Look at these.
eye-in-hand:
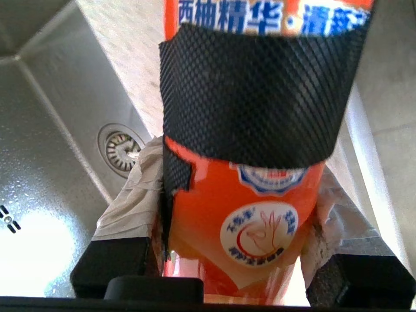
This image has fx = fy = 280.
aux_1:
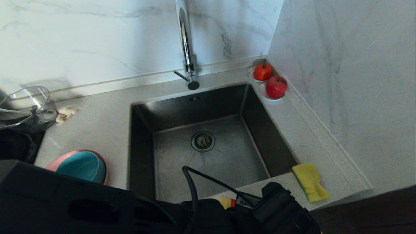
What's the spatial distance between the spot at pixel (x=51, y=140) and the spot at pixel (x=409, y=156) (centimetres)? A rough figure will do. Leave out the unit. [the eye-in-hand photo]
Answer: 103
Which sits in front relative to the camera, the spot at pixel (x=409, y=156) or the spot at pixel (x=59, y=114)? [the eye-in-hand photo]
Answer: spot at pixel (x=59, y=114)
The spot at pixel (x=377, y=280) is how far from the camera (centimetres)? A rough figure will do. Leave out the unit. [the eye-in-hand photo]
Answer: 8
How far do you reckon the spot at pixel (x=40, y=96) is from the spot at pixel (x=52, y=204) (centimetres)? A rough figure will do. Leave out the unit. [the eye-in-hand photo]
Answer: 20
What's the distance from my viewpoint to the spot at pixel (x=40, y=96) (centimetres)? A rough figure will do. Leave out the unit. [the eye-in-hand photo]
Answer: 51
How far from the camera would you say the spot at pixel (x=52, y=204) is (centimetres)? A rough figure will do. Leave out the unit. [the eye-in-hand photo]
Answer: 50
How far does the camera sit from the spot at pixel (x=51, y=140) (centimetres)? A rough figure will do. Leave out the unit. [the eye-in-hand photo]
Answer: 52
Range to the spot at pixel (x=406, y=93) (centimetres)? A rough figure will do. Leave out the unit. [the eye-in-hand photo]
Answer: 82
